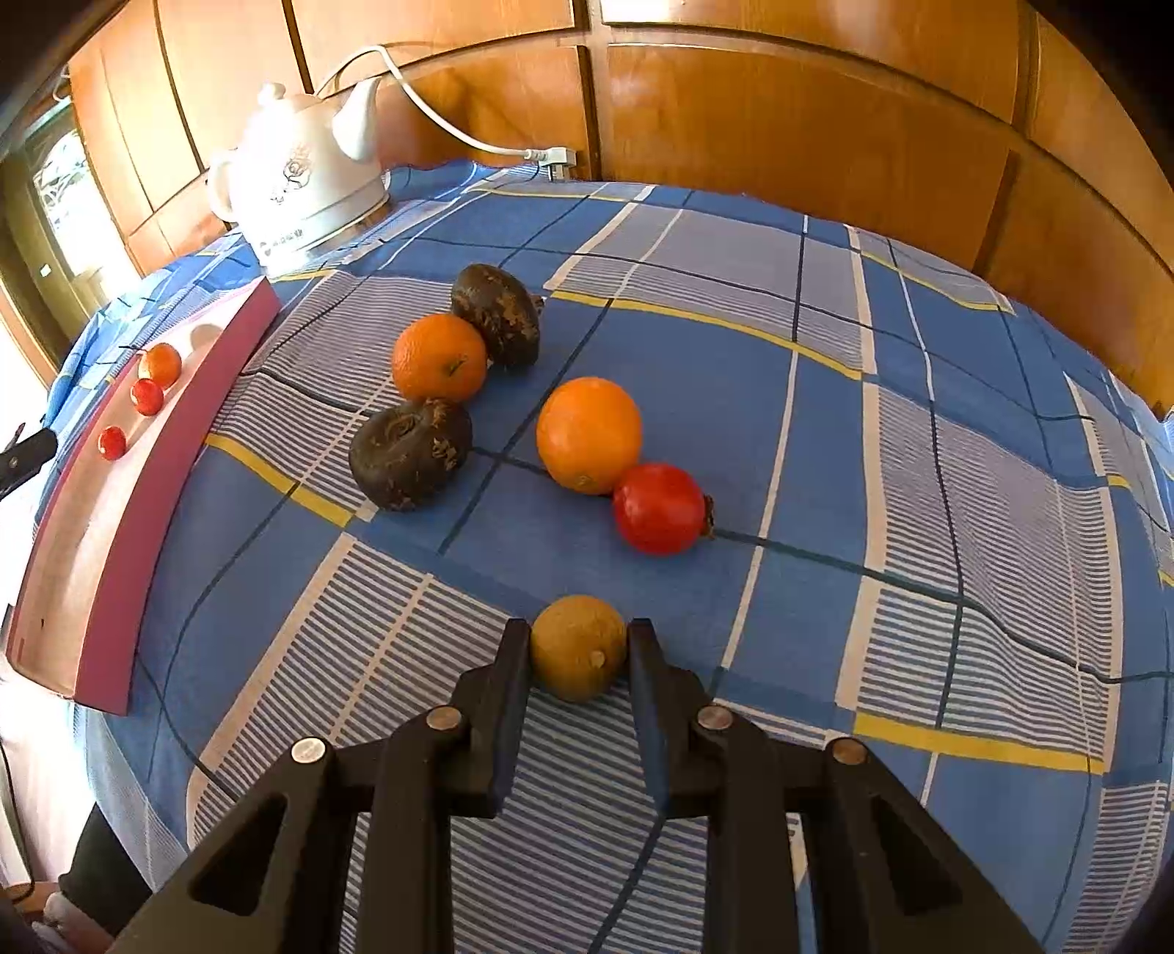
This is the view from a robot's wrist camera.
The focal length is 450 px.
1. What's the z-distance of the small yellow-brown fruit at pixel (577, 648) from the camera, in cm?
Around 10.6 centimetres.
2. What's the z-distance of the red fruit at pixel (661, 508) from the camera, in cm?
Around 12.5 centimetres.
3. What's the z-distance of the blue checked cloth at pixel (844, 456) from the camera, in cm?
Around 15.2 centimetres.
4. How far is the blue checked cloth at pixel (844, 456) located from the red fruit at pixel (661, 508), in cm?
Around 8.7 centimetres.
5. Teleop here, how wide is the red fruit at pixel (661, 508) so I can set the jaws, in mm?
Around 28 millimetres.
